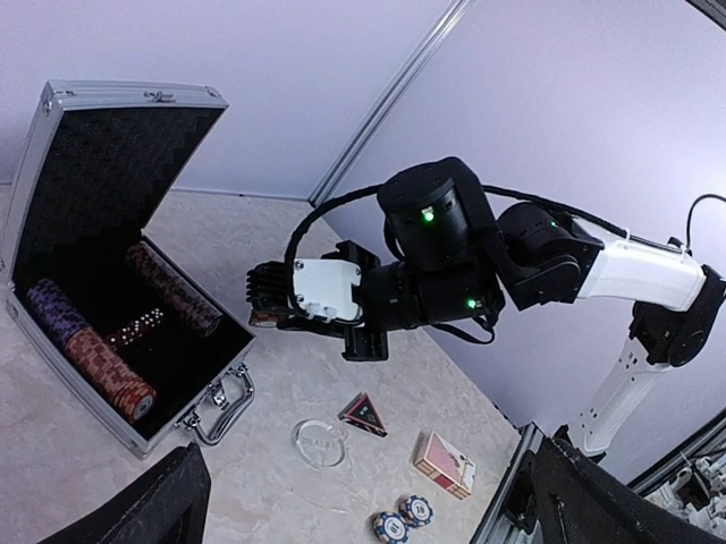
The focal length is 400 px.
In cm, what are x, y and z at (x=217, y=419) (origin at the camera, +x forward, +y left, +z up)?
(36.9, 14.9, -14.9)

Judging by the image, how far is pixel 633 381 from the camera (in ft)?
1.391

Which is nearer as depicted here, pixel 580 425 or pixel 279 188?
pixel 580 425

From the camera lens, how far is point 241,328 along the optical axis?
454 millimetres

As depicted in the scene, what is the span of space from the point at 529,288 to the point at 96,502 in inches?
14.88

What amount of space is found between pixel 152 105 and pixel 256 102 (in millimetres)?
405

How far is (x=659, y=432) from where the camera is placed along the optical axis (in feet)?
2.035

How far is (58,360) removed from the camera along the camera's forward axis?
10.79 inches

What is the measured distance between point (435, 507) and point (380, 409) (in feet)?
0.514

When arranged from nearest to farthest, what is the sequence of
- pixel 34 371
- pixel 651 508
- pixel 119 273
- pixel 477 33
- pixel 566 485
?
pixel 651 508 → pixel 566 485 → pixel 34 371 → pixel 119 273 → pixel 477 33

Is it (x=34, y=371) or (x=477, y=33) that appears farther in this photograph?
(x=477, y=33)

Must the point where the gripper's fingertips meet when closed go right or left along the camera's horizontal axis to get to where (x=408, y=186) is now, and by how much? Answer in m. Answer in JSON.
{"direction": "right", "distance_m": 0.029}

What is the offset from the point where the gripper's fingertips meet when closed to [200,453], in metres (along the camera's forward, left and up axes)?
(0.001, 0.046, 0.001)

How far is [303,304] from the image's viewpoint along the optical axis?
278 mm

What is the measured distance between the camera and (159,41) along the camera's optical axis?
16.82 inches

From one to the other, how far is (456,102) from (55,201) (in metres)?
0.777

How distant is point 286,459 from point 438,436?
0.238m

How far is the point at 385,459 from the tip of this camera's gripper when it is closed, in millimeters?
418

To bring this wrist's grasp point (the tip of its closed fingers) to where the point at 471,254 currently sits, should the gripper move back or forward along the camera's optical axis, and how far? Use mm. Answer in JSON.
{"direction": "forward", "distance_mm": 190}

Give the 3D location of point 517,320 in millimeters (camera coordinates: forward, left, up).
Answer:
(777, -314, -98)

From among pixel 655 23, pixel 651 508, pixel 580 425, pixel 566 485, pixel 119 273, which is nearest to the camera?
pixel 651 508

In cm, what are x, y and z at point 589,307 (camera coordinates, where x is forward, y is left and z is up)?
(69.6, -43.8, -6.9)

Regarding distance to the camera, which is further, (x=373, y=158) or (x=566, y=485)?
(x=373, y=158)

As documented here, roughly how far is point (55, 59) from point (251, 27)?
0.962 ft

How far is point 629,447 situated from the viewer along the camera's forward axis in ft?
2.154

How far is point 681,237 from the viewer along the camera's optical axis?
1.919 feet

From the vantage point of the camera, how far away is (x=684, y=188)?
572 mm
